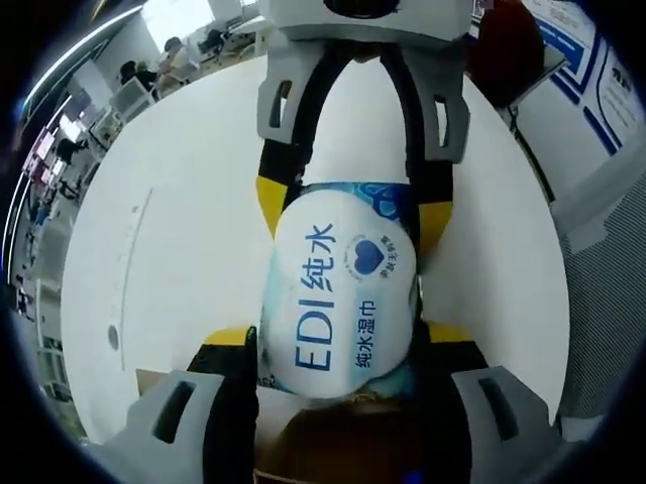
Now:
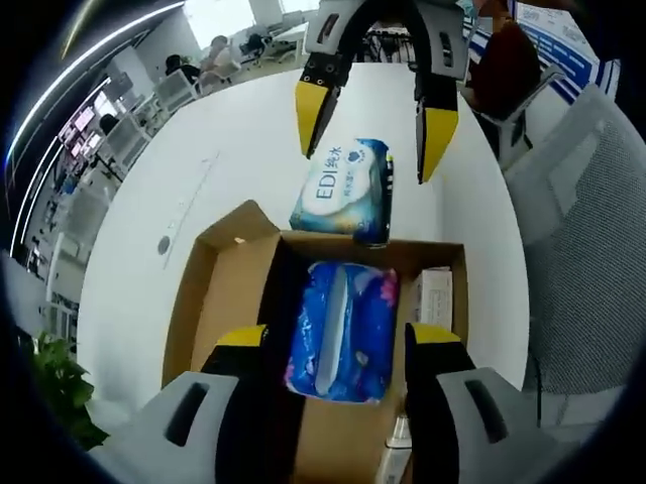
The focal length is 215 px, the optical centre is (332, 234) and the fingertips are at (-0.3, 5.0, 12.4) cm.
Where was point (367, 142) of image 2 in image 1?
[386, 201]
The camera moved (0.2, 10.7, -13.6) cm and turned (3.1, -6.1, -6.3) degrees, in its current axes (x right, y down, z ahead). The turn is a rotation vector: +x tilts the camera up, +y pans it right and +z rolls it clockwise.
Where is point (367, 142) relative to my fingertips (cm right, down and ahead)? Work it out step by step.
Same point in image 1: (386, 201)
Lens distortion: too large to triangulate
Depth by eye ≈ 25.3 cm
Right of the camera ≈ 4.5 cm
Down from the camera ≈ -11.6 cm
From the fingertips = (right, down, depth) - fingertips = (4.5, -11.6, 25.3) - (-0.3, 5.0, 12.4) = (4.8, -16.6, 12.9) cm
Would the fingertips close on that exact spot? no
